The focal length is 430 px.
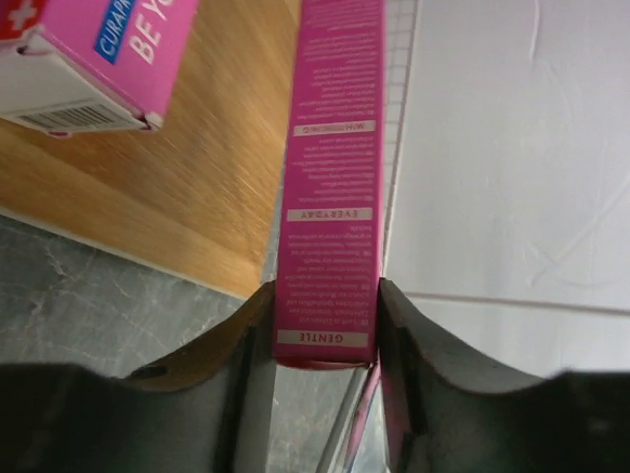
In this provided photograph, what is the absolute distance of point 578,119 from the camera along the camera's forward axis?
357 millimetres

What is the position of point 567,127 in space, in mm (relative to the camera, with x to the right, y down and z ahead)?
(223, -97, 363)

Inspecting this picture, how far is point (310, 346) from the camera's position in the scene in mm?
121

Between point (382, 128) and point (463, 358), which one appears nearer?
point (463, 358)

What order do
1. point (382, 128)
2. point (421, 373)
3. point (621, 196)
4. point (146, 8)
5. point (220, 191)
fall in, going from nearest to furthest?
1. point (421, 373)
2. point (146, 8)
3. point (382, 128)
4. point (220, 191)
5. point (621, 196)

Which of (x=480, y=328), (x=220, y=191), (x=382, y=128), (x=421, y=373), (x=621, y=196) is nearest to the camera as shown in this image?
(x=421, y=373)

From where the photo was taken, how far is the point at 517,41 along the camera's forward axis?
34.1cm

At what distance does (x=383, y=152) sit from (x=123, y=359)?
12.4 cm

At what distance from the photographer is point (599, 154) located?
14.46 inches

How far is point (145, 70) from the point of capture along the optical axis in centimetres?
9.6

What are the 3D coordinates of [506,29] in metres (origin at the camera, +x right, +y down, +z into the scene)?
(0.157, -0.170, 0.340)

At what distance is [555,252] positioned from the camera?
0.427 metres

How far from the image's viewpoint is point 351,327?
0.120m

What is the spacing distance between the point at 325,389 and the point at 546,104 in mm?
319

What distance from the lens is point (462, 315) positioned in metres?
0.500

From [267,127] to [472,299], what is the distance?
354mm

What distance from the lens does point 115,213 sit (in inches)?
5.46

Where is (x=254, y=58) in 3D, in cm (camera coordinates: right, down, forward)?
(-3.0, -8.9, 21.4)

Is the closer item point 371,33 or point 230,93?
point 371,33

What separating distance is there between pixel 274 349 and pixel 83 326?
7.1 centimetres

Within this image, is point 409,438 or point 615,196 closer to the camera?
point 409,438

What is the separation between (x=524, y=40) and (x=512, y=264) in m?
0.224
